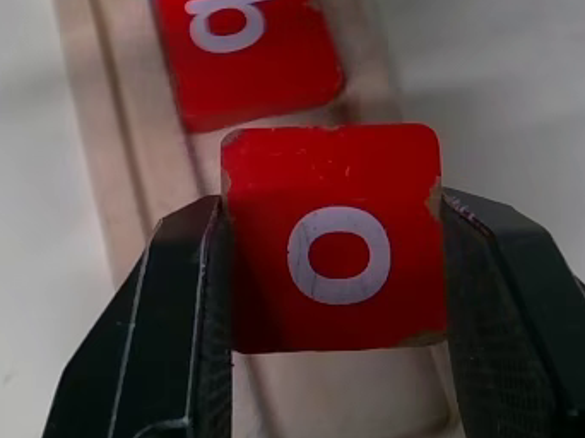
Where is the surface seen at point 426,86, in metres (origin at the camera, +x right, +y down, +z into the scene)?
(0.029, -0.029, 0.146)

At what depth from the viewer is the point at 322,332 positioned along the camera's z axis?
9.4 centimetres

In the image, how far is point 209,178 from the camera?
0.432ft

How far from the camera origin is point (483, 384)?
0.08m

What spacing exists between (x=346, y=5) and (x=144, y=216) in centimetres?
6.4

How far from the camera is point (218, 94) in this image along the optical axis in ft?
0.42

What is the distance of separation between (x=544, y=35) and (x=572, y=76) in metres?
0.01

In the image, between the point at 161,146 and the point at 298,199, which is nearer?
the point at 298,199

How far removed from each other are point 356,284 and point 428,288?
0.01 metres

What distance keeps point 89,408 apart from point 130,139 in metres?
0.08

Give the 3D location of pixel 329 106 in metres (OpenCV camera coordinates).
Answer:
(0.008, -0.024, 0.141)

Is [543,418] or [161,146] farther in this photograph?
[161,146]

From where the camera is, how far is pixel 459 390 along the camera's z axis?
0.09 meters

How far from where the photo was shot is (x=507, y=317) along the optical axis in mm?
71

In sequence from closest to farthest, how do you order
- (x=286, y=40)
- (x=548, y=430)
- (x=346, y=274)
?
(x=548, y=430), (x=346, y=274), (x=286, y=40)

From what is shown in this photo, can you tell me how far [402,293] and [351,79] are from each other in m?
0.06

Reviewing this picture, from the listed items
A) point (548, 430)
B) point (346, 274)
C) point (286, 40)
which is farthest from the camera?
point (286, 40)

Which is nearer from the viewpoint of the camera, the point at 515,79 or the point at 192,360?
the point at 192,360

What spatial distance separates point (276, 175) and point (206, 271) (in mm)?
24

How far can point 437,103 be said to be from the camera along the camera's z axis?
0.15 m

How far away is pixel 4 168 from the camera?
13.3 centimetres

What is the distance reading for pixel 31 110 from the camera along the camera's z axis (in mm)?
135

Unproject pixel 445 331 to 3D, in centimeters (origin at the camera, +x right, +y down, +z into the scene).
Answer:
(2.1, 1.5, 9.6)
